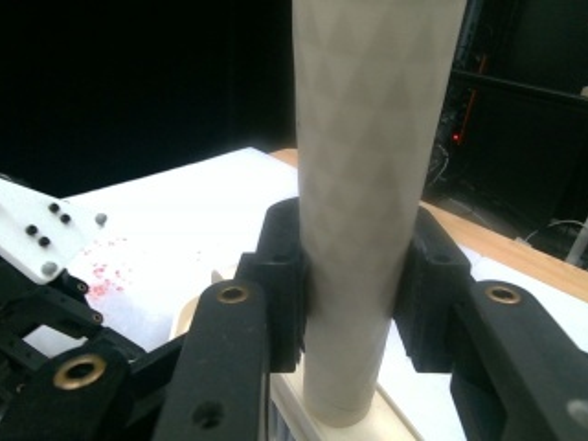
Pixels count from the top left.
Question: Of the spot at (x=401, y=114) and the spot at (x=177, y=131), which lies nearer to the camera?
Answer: spot at (x=401, y=114)

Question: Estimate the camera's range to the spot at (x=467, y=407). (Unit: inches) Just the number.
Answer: 3

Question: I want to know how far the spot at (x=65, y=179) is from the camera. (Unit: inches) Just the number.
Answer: 46

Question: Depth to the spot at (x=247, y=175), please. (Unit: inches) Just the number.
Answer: 22

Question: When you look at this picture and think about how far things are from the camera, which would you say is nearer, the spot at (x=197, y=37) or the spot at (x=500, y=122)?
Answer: spot at (x=197, y=37)

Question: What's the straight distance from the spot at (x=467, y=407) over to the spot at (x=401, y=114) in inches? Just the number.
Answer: 2

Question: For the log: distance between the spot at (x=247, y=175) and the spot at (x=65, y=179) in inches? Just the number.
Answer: 34

